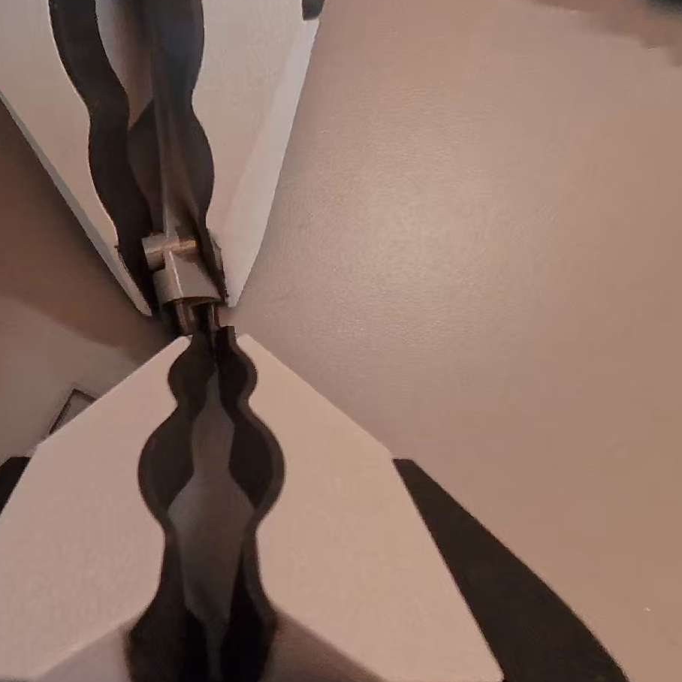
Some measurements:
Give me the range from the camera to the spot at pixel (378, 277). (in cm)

About 16.6 centimetres.

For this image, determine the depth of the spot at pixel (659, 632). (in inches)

It's 5.8 inches away.

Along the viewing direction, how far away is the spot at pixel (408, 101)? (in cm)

Somewhere near 18.5 centimetres.

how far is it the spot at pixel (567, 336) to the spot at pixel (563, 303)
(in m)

Somewhere around 0.009 metres.

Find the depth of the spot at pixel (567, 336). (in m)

Approximately 0.168 metres.

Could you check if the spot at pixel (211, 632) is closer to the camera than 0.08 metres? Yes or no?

no

